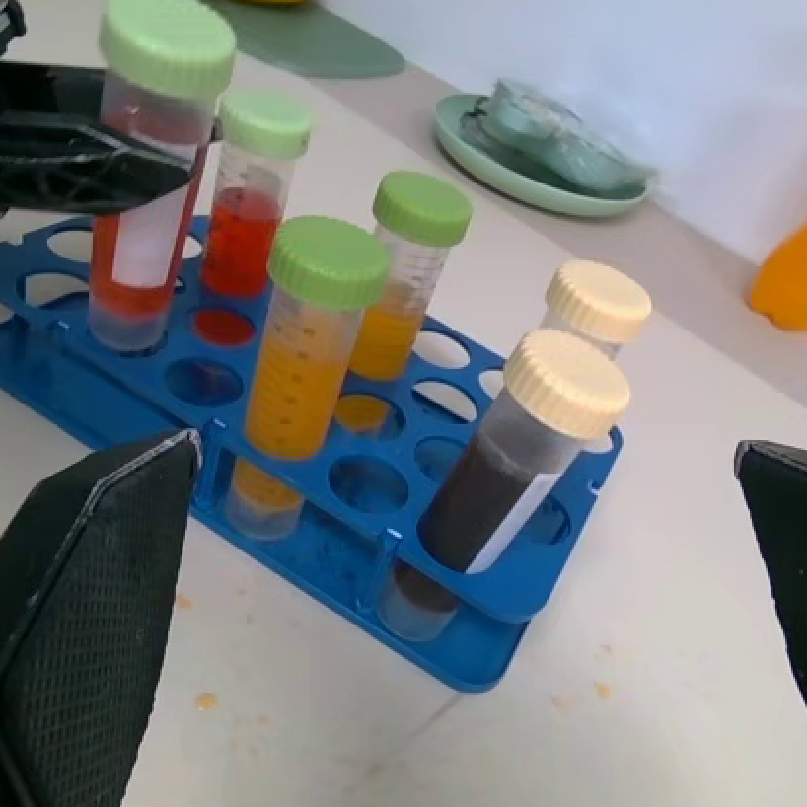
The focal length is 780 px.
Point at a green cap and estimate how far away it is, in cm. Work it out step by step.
Position in the image: (170, 44)
Opposite edges: (103, 21), (231, 64)
Span in pixels = √((231 − 103)² + (64 − 21)²) = 135 px
Actual span ≈ 3.3 cm
Depth = focal length × actual span / span in pixels = 780 × 3.3 / 135 = 19.1 cm
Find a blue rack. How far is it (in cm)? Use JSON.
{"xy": [367, 488], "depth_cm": 27.4}
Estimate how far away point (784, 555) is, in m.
0.090
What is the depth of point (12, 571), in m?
0.064
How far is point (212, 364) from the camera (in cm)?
29.0
